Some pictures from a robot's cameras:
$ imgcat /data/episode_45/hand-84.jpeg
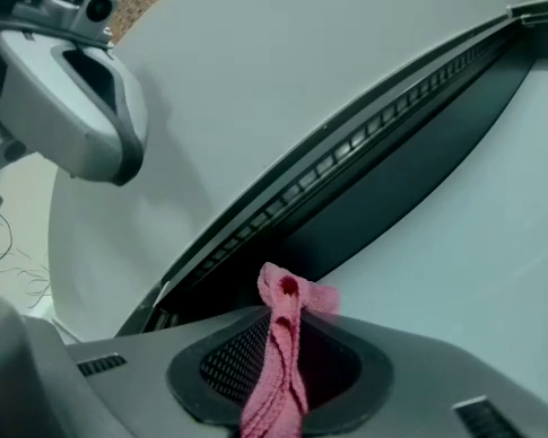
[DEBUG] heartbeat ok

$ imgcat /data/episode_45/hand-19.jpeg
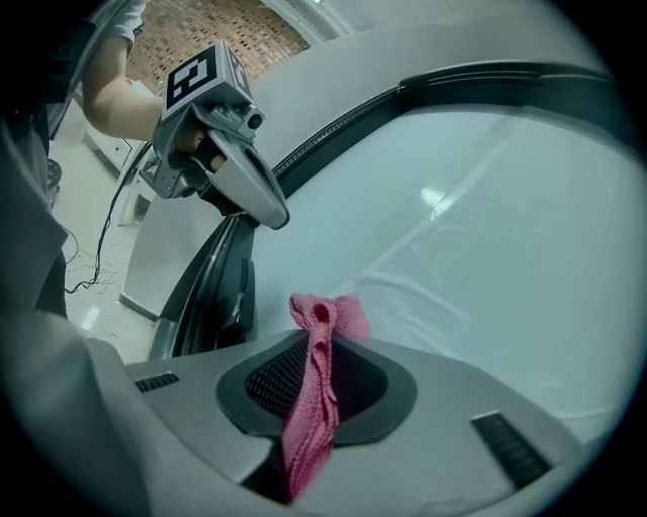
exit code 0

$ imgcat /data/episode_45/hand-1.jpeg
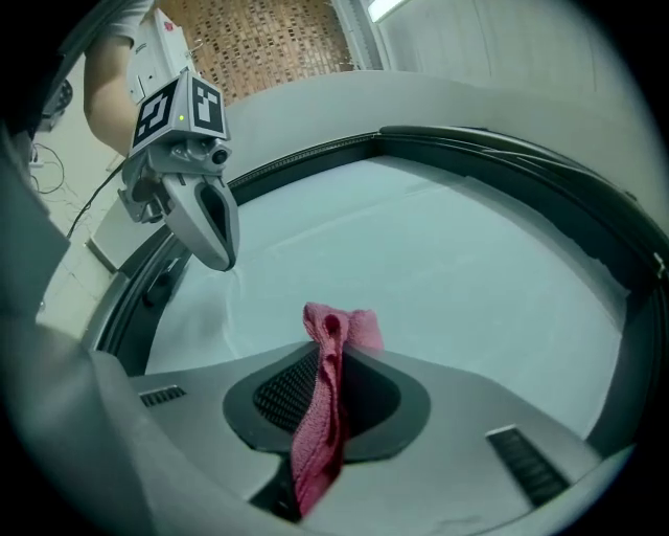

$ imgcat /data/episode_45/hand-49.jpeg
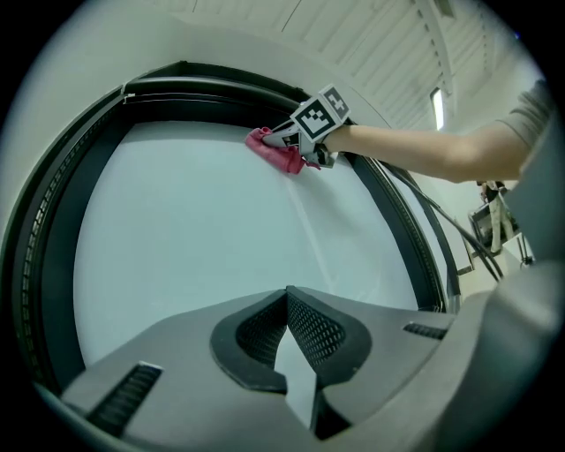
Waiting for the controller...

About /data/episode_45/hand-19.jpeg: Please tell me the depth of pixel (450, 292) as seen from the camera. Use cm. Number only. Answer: 9.2
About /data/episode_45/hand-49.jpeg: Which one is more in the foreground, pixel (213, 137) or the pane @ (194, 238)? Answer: pane @ (194, 238)
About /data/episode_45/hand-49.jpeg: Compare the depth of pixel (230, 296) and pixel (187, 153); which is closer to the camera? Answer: pixel (230, 296)
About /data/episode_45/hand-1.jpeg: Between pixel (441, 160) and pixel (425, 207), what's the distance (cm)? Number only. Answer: 24.5
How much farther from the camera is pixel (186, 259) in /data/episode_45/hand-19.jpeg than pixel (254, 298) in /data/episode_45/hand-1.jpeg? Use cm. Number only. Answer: 32.9
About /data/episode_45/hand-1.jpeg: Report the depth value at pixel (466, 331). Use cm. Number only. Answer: 10.5
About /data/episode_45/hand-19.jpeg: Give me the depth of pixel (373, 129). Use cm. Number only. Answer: 39.6
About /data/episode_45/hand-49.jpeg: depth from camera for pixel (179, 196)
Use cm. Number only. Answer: 17.1
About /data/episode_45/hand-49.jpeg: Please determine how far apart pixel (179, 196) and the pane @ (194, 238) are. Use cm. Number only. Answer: 7.6
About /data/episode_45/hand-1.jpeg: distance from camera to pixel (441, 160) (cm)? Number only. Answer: 32.5
